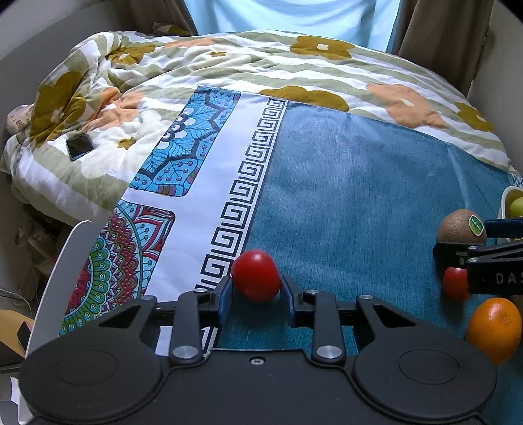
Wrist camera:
**Question:** To push the dark phone away from the small red tomato at x=256, y=275, which side of the dark phone does my hand go on, left or right, from the camera's view?
**Answer:** Right.

**Question:** Would the camera flash's light be weaker by the time it reached the dark phone than at the small red tomato at x=256, y=275?
**Answer:** Yes.

**Question:** Would moving the dark phone leftward in the camera view bring it horizontally closer to the small red tomato at x=256, y=275?
**Answer:** No.

**Question:** If a depth image from this camera shows near things brighter, would the small red tomato at x=256, y=275 appear darker than the dark phone?
**Answer:** No.

